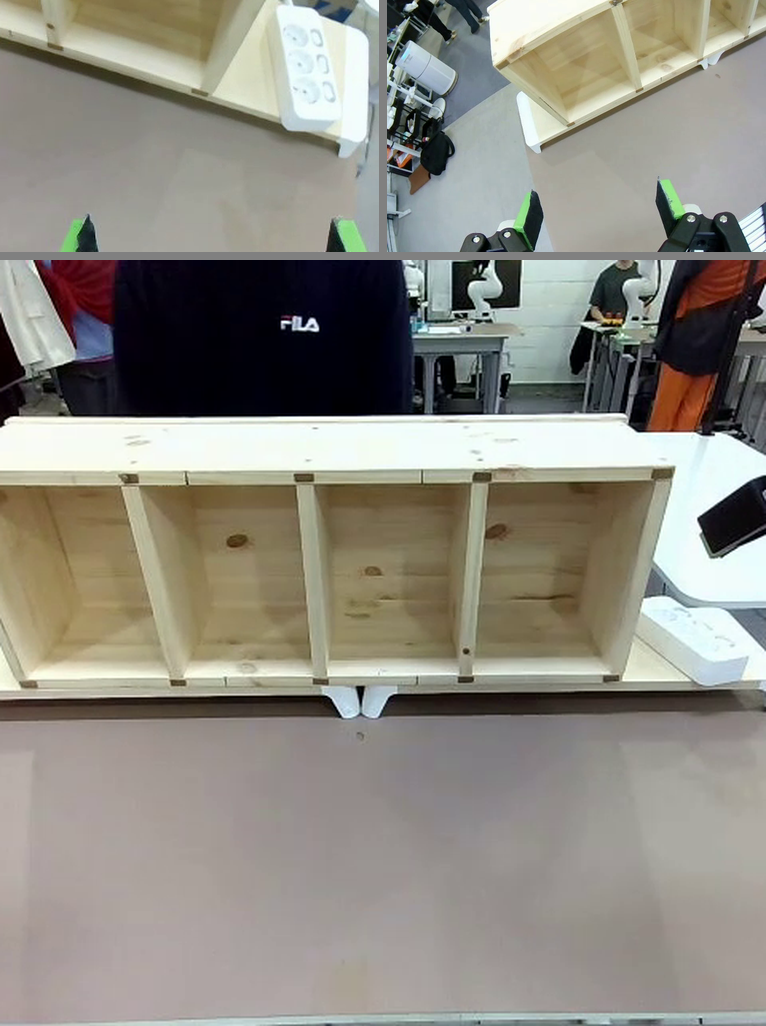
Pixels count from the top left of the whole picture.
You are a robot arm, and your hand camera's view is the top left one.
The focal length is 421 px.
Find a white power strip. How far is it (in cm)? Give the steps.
Location: (305, 62)
Endpoints: (274, 71), (331, 63)
Size in pixels = sqrt((331 - 274)^2 + (71 - 63)^2) = 58 px
Real size ≈ 7.9 cm
Distance = focal length * real size / size in pixels = 421 * 7.9 / 58 = 57.3 cm
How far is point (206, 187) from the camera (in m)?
0.54
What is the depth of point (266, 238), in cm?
52.6
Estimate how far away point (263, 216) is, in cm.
53.8
